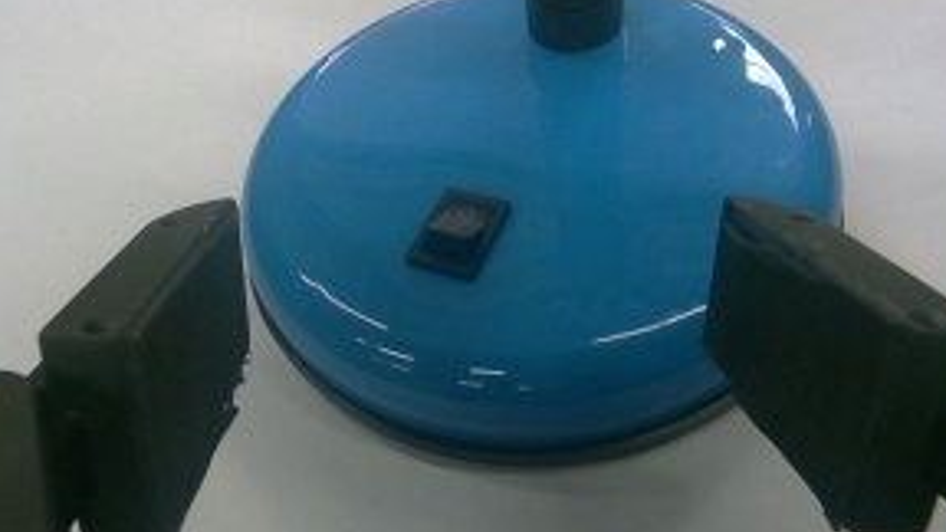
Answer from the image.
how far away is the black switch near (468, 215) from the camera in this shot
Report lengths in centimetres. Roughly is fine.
about 15 centimetres
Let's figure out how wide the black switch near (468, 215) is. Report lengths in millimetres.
about 14 millimetres
